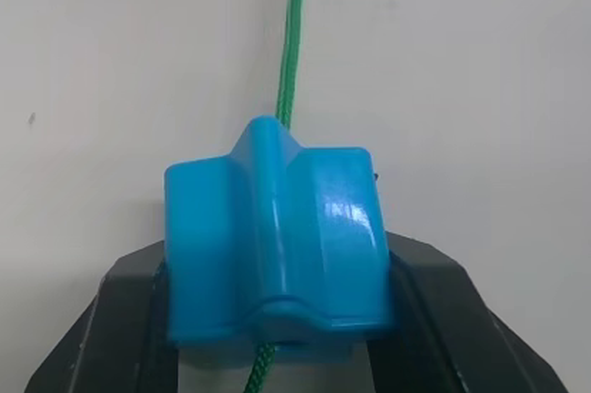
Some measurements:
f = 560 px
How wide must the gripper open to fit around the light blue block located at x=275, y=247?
3.2 centimeters wide.
